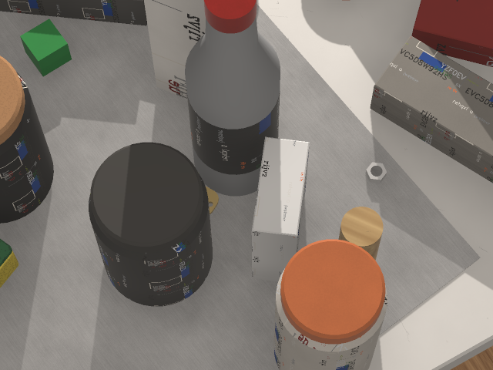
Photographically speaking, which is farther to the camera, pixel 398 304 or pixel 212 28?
pixel 398 304

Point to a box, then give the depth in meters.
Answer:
[278, 206], 0.884 meters

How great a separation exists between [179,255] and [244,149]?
0.293 ft

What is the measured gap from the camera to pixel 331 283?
82.3cm

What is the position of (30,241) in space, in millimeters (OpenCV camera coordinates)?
(-151, 40, 979)

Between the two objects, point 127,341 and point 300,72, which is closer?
point 127,341

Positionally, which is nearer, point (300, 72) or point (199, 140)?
point (199, 140)

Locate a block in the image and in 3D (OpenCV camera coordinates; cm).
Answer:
(46, 47), at (-14.4, -9.9, 100.8)

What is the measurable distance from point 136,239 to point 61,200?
0.513 feet

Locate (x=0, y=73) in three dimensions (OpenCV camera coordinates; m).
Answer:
(-0.155, -0.070, 0.880)

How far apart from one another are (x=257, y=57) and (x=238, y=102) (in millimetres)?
33

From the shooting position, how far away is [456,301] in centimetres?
96.2

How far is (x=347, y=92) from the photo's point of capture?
40.23 inches

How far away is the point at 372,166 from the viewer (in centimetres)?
99.2

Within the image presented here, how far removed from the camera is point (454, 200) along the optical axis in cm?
99.0

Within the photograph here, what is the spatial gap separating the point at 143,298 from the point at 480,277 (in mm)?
233

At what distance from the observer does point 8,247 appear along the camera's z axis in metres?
0.940

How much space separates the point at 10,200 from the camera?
0.945 metres

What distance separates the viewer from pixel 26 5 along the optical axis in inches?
40.69
